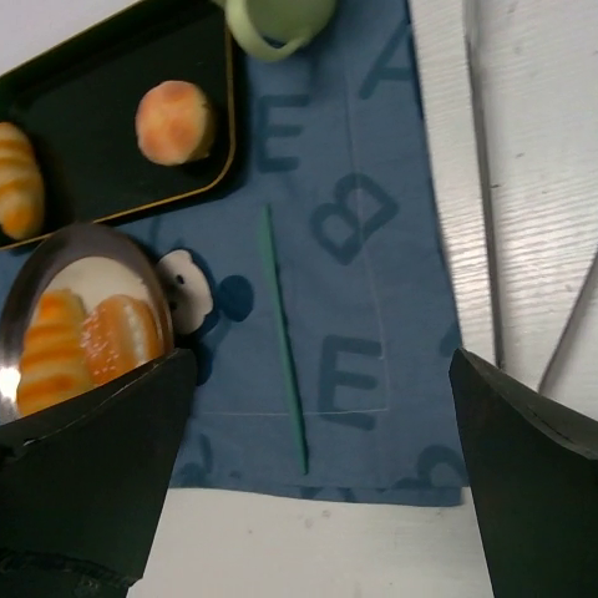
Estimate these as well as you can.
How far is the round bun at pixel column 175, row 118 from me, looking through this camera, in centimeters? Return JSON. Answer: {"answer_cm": 35.2}
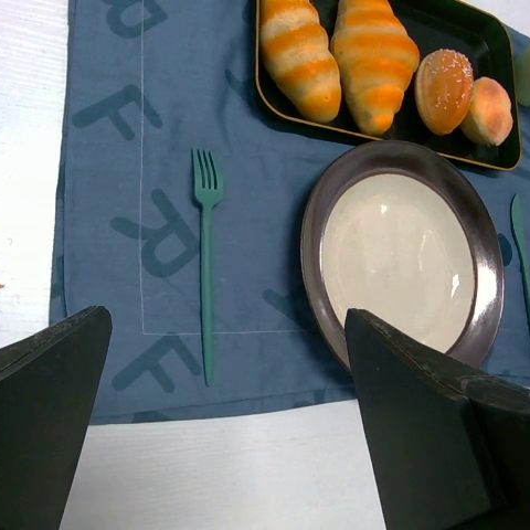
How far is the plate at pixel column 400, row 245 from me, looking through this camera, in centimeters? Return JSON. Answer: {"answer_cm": 39.3}
